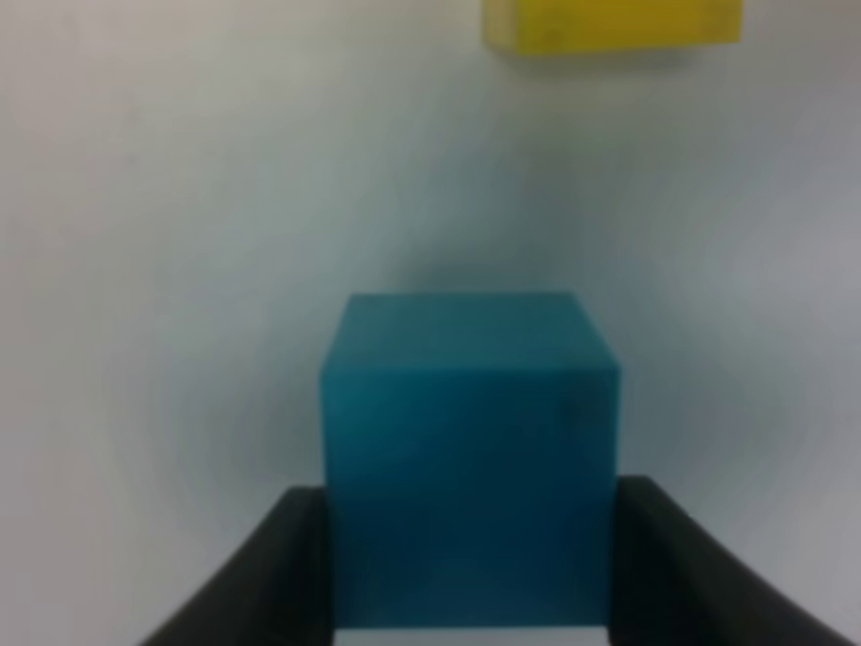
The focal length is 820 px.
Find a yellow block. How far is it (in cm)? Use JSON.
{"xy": [533, 27], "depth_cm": 14.7}
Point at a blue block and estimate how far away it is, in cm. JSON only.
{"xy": [471, 404], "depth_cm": 11.3}
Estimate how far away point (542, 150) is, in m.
0.191
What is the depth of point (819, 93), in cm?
19.8
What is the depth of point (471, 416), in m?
0.114
